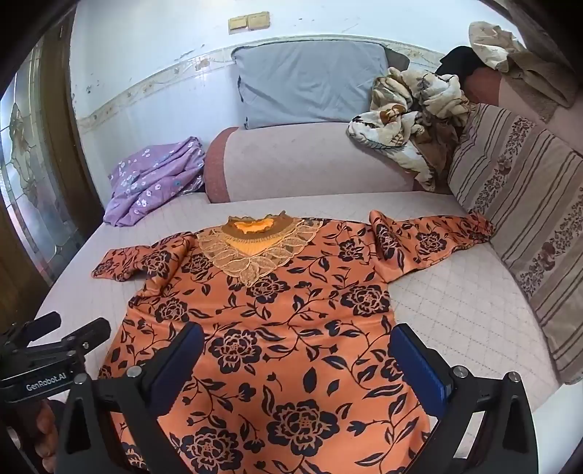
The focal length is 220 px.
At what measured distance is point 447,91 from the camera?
16.95 inches

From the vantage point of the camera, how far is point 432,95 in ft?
1.611

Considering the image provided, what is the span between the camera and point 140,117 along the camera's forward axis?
77.1cm

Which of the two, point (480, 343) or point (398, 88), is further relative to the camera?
point (398, 88)

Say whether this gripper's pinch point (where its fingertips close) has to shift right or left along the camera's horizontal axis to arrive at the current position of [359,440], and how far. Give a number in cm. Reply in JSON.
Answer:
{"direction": "right", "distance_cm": 7.0}

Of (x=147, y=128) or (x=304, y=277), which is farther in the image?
(x=147, y=128)

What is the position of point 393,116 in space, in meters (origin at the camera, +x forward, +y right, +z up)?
(0.592, 0.323, 0.455)

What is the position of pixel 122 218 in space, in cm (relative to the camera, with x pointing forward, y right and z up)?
(63.3, -61.8, 13.1)

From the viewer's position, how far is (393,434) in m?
0.178

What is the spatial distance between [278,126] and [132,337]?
2.492 feet

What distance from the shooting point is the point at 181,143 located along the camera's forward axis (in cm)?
82.5

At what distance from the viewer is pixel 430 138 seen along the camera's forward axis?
58.1 cm

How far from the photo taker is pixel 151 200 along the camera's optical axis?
658 millimetres

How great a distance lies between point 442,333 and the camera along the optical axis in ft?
0.921

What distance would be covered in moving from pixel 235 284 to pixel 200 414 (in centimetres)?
23.5

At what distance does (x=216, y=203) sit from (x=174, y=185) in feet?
0.565

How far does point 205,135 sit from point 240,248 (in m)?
0.706

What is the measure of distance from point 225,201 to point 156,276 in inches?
16.79

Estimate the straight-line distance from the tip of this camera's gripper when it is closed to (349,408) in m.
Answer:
0.174

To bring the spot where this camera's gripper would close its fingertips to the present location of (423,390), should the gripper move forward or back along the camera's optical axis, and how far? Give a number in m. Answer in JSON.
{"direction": "back", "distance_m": 0.060}

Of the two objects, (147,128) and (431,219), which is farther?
(147,128)

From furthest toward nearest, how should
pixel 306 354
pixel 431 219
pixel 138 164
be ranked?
pixel 138 164 > pixel 431 219 > pixel 306 354

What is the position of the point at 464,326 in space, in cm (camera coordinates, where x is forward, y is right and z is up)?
(27.8, 27.4, -11.5)

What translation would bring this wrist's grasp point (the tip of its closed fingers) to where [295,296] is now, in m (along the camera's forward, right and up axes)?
(0.234, -0.001, -0.030)

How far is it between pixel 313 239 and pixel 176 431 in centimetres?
43.1

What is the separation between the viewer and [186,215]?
65.1 centimetres

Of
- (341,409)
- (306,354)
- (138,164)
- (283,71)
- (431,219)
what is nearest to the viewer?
(341,409)
